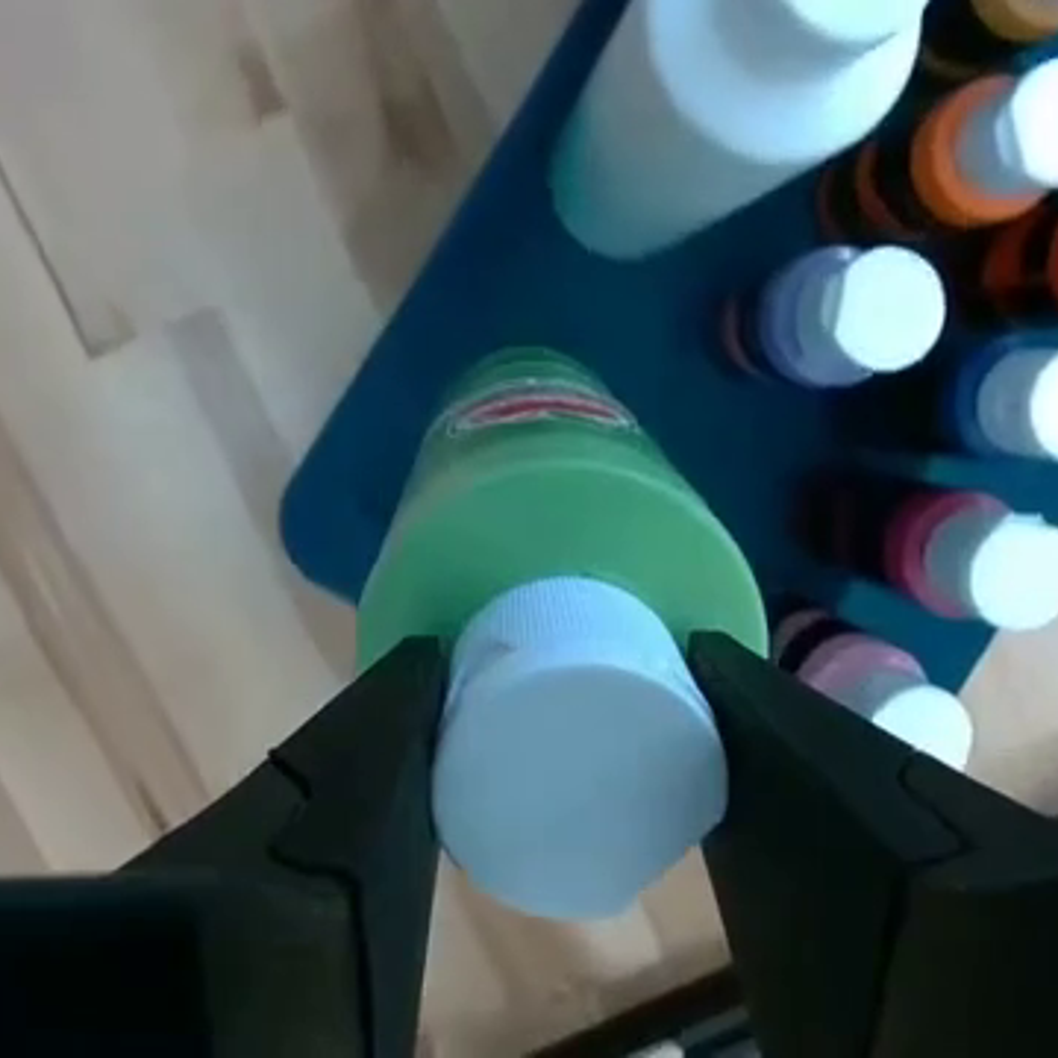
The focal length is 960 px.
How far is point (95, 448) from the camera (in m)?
0.300
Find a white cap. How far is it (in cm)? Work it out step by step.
Pixel: (577, 768)
Opposite edges: (578, 580), (578, 918)
Apparent span = 918 - 580 = 338 px
Actual span ~ 3.4 cm
Depth = focal length * actual span / apparent span = 960 * 3.4 / 338 = 9.7 cm
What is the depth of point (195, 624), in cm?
31.0
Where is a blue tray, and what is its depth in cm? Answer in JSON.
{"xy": [512, 289], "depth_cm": 30.2}
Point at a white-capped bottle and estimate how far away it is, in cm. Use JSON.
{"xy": [742, 86], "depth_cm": 16.4}
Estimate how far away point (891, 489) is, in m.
0.266
